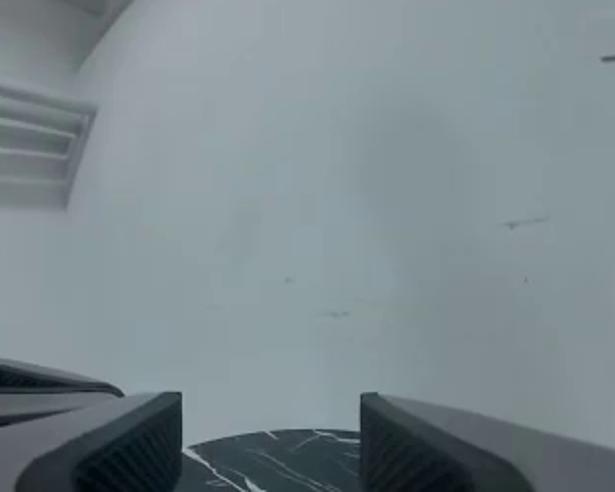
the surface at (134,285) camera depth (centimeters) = 103.0
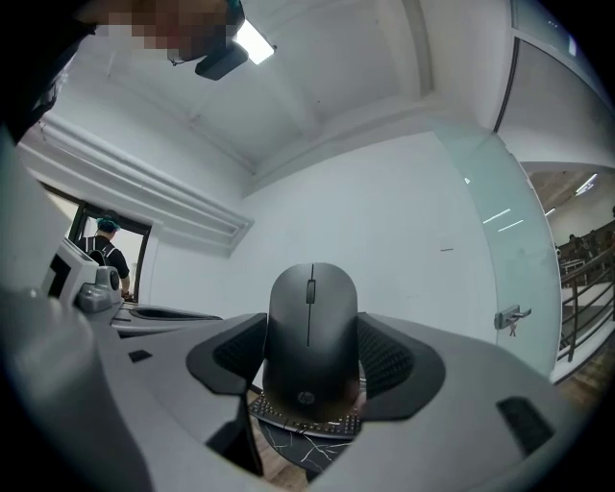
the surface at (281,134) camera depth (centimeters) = 189.6
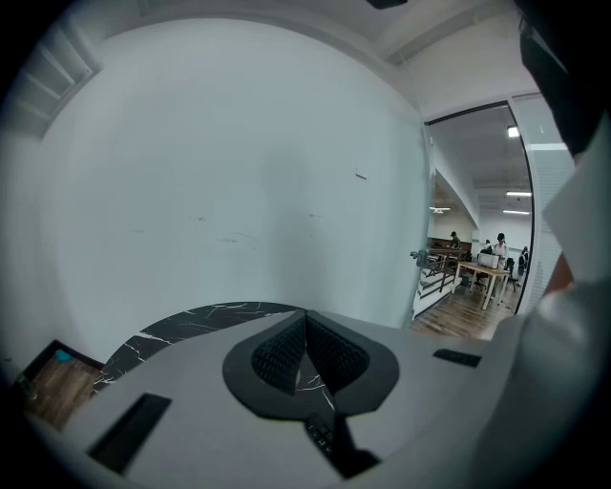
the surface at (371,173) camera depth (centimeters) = 80.5
